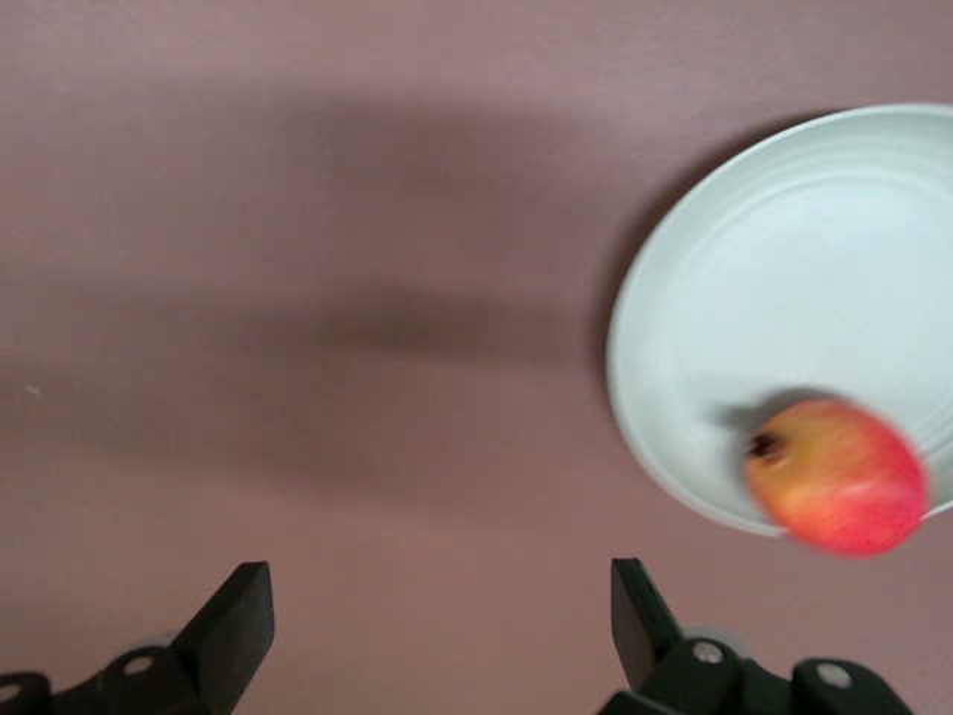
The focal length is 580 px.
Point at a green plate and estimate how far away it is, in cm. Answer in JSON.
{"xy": [791, 285], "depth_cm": 29.5}
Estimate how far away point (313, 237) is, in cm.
32.4
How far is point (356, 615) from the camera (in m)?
0.430
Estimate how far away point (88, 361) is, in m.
0.377
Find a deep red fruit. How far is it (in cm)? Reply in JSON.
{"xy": [836, 477], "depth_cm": 26.5}
